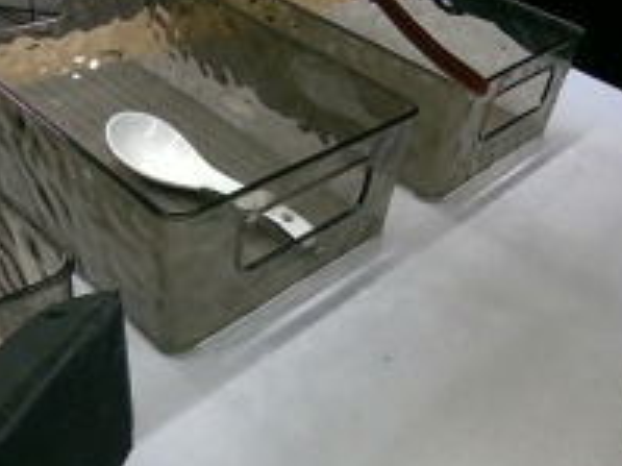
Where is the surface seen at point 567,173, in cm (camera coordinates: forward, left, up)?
(45.9, -17.4, 4.0)

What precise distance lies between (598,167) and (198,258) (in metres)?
0.327

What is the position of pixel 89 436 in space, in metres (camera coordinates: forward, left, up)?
(0.083, 0.027, -0.025)

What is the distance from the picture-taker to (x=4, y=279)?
10.76 inches

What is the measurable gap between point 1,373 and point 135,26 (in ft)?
1.459

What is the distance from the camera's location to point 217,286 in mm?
283

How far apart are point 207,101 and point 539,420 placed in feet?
0.939

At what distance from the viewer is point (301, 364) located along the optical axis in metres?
0.297

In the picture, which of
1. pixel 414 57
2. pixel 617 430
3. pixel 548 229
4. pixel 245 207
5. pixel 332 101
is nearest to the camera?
pixel 245 207

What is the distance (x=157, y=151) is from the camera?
37.8cm

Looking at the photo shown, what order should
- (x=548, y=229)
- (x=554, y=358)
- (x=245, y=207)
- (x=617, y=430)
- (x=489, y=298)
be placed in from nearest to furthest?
(x=245, y=207), (x=617, y=430), (x=554, y=358), (x=489, y=298), (x=548, y=229)

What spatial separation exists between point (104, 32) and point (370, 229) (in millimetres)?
251

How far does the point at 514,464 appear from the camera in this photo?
270 millimetres

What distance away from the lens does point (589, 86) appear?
0.581 metres

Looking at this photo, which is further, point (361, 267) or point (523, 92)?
point (523, 92)

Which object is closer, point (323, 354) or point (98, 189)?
point (98, 189)

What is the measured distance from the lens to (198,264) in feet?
0.872

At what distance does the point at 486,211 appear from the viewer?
41.0cm

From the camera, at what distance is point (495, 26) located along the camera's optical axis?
19.54 inches

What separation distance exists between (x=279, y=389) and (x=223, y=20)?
0.233 metres

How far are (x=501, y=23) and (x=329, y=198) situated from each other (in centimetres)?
23.3

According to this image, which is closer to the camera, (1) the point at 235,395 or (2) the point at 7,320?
(2) the point at 7,320

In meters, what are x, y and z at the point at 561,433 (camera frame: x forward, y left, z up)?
(0.286, -0.109, -0.087)
